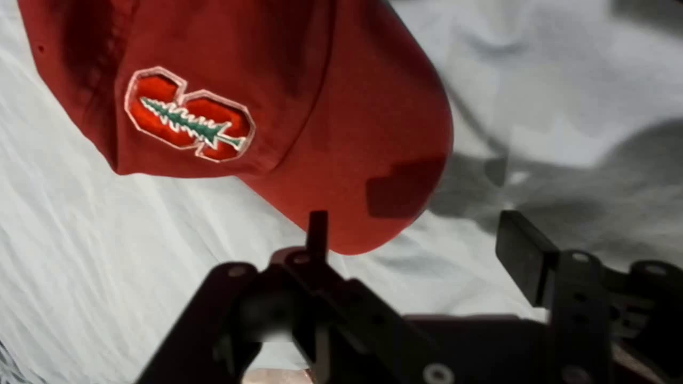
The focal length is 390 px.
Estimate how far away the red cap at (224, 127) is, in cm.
19.4
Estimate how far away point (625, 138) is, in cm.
15.6
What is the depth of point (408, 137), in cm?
18.8
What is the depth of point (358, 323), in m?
0.086
